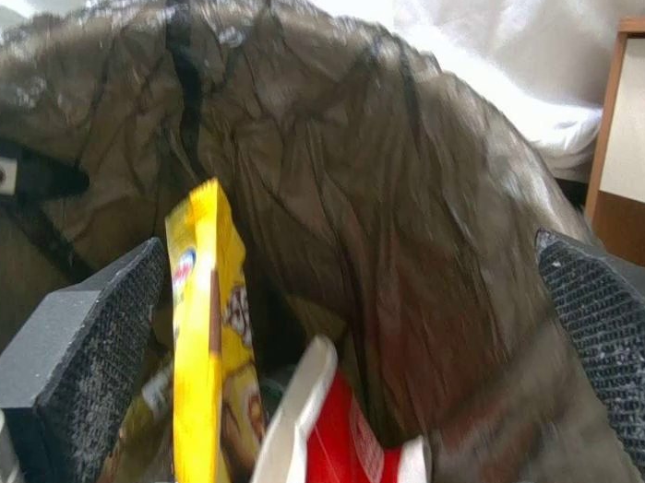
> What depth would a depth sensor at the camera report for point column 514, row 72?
around 589mm
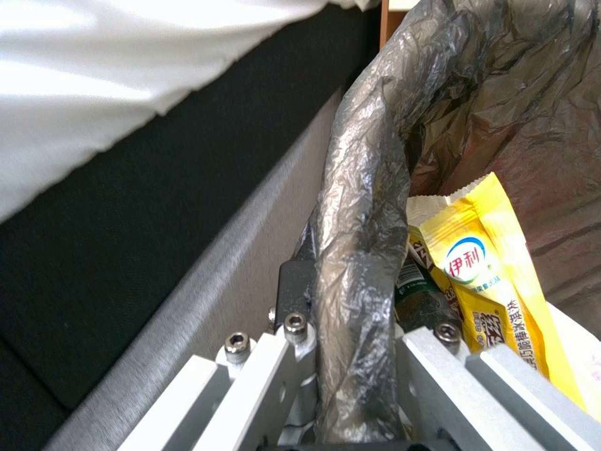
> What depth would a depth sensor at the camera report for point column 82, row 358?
around 313mm
